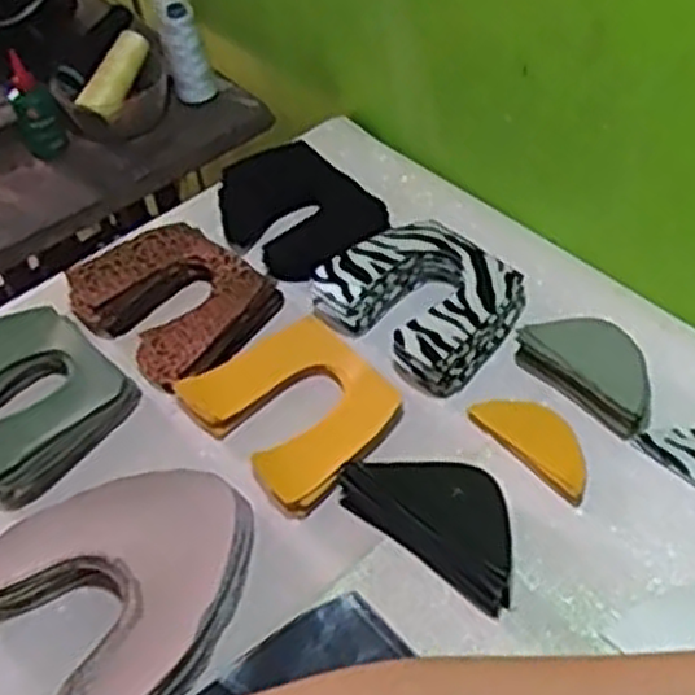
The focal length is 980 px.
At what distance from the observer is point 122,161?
108.9 centimetres

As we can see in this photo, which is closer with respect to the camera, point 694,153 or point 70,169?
point 694,153

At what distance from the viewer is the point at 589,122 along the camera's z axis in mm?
773

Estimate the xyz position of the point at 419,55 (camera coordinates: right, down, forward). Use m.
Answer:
(0.070, -0.286, 0.935)

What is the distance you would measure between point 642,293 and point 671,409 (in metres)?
0.127

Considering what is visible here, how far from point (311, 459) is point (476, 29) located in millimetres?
395

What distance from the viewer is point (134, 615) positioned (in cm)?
66.4

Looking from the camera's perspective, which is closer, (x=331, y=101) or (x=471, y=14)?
(x=471, y=14)

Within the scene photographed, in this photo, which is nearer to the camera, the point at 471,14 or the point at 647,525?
the point at 647,525

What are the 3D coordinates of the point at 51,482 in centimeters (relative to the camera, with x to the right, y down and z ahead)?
(-22.4, 10.2, 78.5)

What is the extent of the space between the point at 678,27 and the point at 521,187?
27.6cm

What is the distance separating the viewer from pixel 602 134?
770 millimetres

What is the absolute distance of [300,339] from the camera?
32.38 inches

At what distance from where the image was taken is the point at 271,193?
0.967 meters

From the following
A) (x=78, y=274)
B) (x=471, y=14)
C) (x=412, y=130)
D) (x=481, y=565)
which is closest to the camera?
(x=481, y=565)

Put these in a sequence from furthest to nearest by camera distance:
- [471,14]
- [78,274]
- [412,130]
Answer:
[412,130] > [78,274] > [471,14]

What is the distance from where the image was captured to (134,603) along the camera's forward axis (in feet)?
2.192

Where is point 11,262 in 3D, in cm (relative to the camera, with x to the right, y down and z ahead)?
(-34.2, -8.9, 103.6)

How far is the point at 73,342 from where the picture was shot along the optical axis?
0.854 m

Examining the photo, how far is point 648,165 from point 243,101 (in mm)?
561

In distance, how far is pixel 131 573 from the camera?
0.679 metres

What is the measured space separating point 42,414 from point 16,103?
0.441 meters

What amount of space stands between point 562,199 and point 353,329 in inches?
8.82
